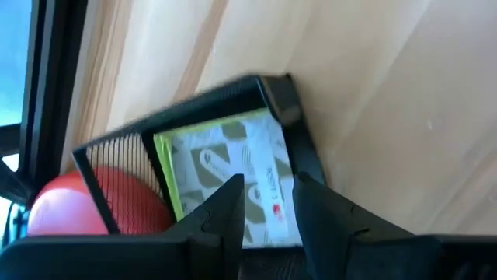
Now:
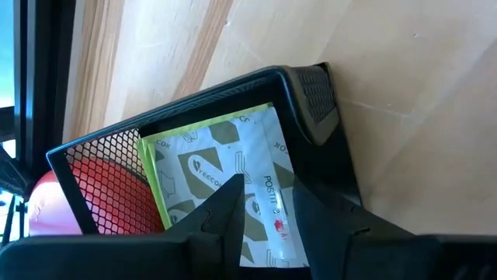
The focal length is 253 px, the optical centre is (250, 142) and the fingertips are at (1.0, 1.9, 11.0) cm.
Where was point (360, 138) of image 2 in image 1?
[319, 133]
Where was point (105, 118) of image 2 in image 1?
[106, 129]
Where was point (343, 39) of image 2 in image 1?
[301, 56]
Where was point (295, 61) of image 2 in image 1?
[266, 72]
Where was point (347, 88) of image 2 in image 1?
[306, 94]
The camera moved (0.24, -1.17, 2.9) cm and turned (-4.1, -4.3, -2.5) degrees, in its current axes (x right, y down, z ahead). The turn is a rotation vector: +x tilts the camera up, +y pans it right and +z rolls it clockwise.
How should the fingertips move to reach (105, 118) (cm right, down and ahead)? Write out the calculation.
In image 1: (106, 129)
Lens distortion: small
Without the rotation = (106, 129) rotated by (4.1, 4.3, 2.5) degrees = (130, 106)
Parallax in x = 130 − 105 = 25 px
Pixels from centre = 130 − 250 = -120 px
Depth = (focal length × move right − pixels from centre × move ahead) / parallax = (253 × 0.24 − (-120) × 2.9) / 25 = (60.72 − (-348)) / 25 = 408.72 / 25 = 16.3 cm
Right of the camera = (x − centre x) × depth / focal length = (105 − 250) × 16.3 / 253 = -9.3 cm
Down from the camera = (y − centre y) × depth / focal length = (118 − 142) × 16.3 / 253 = -1.5 cm
Offset = (right, down, depth) − fingertips = (-9.3, -1.5, 16.3) − (1.0, 1.9, 11.0) = (-10.3, -3.4, 5.3) cm
If I closed now, would that point be between the fingertips? no
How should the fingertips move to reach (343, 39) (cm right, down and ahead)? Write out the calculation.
In image 1: (301, 56)
Lens distortion: small
Without the rotation = (301, 56) rotated by (4.1, 4.3, 2.5) degrees = (327, 36)
Parallax in x = 327 − 343 = -16 px
Pixels from centre = 327 − 250 = 77 px
Depth = (focal length × move right − pixels from centre × move ahead) / parallax = (253 × 0.24 − 77 × 2.9) / (-16) = (60.72 − 223.3) / (-16) = -162.58 / (-16) = 10.2 cm
Right of the camera = (x − centre x) × depth / focal length = (343 − 250) × 10.2 / 253 = 3.7 cm
Down from the camera = (y − centre y) × depth / focal length = (39 − 142) × 10.2 / 253 = -4.2 cm
Offset = (right, down, depth) − fingertips = (3.7, -4.2, 10.2) − (1.0, 1.9, 11.0) = (2.7, -6.1, -0.8) cm
If I closed now, would that point be between the fingertips? no
